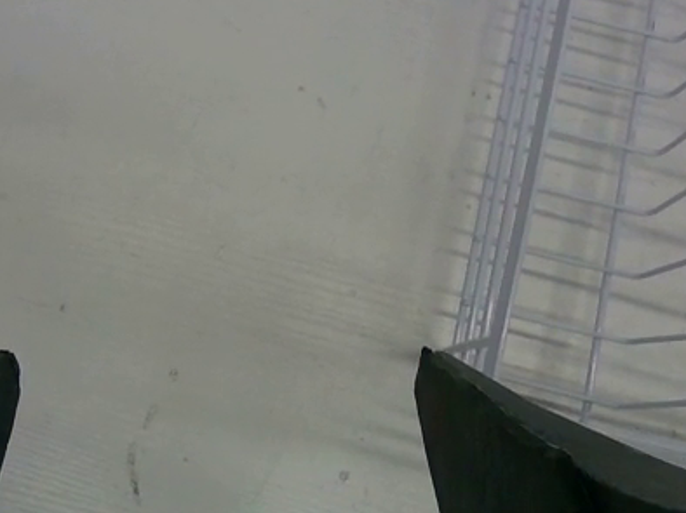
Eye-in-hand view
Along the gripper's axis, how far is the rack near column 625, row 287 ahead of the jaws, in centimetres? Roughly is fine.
In the gripper's forward direction, the gap from the tips to the rack near column 625, row 287 measures 14 centimetres.
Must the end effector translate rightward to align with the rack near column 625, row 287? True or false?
True
